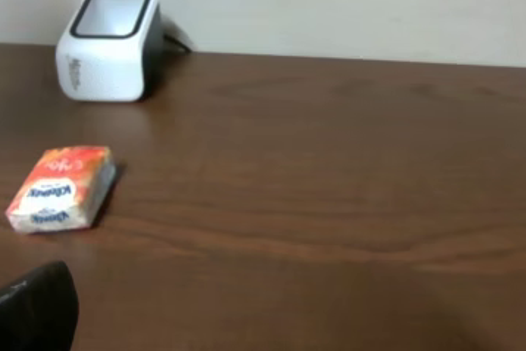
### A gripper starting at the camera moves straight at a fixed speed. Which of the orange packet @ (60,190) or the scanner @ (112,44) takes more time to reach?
the scanner

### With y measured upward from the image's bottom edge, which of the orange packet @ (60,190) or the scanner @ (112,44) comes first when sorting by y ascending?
the orange packet

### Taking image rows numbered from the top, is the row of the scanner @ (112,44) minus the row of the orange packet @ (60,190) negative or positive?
negative

